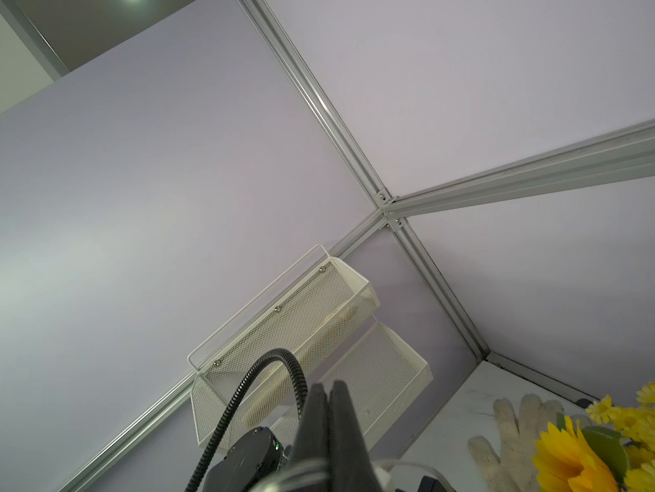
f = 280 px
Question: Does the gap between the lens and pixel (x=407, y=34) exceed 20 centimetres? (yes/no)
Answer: Yes.

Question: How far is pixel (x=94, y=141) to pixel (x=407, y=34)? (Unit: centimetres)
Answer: Roughly 54.1 centimetres.

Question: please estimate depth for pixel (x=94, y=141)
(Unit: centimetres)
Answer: I'd estimate 48.5 centimetres.

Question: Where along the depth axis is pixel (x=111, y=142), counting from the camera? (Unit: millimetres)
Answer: Depth: 491 millimetres.

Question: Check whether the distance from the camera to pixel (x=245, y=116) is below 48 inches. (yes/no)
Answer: Yes.

